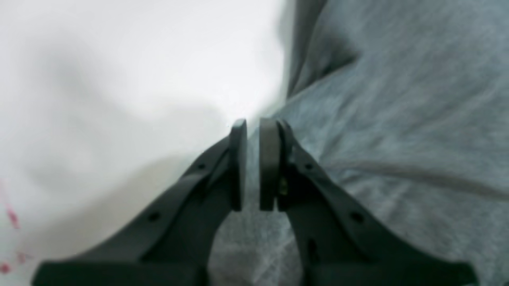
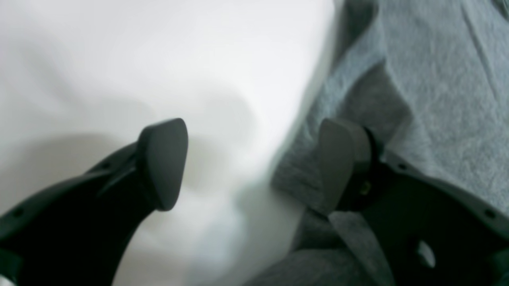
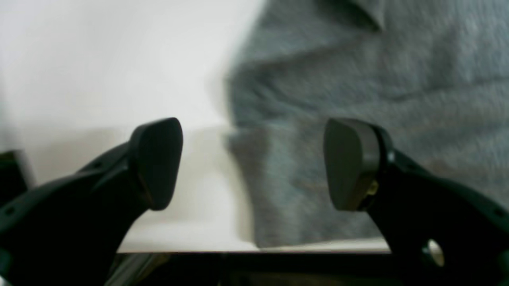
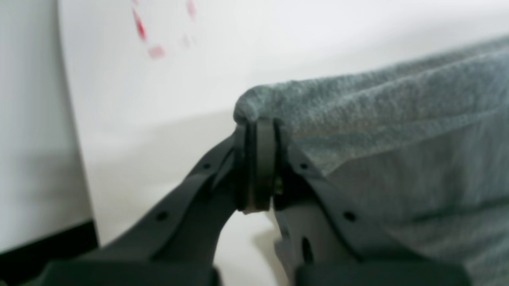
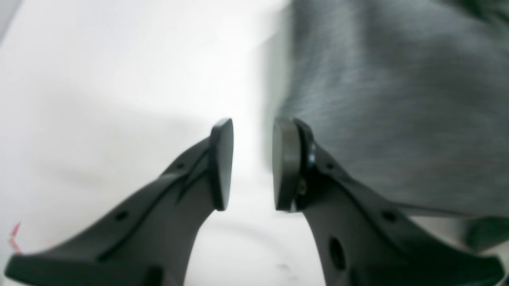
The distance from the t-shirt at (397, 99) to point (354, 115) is 42 millimeters.
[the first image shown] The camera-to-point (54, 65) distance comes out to 183 millimeters.
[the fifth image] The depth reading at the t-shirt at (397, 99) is 204 millimeters.
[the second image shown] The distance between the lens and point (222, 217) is 151 millimeters.
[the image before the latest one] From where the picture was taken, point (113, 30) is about 280 millimeters away.
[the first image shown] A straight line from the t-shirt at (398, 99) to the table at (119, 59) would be 218 millimeters long.
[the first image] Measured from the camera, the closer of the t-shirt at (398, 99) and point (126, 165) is the t-shirt at (398, 99).
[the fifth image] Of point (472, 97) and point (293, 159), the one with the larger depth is point (472, 97).
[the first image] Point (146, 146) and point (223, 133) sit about 65 millimeters from each other.
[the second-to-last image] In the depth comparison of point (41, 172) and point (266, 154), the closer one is point (266, 154).
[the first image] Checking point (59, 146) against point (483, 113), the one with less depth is point (483, 113).
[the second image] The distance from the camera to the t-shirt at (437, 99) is 175 millimeters.
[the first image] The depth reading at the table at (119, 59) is 176 millimeters.
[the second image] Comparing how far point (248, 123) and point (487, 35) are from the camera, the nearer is point (248, 123).
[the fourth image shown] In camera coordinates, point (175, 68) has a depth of 253 millimeters.
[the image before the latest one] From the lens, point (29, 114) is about 384 millimeters away.
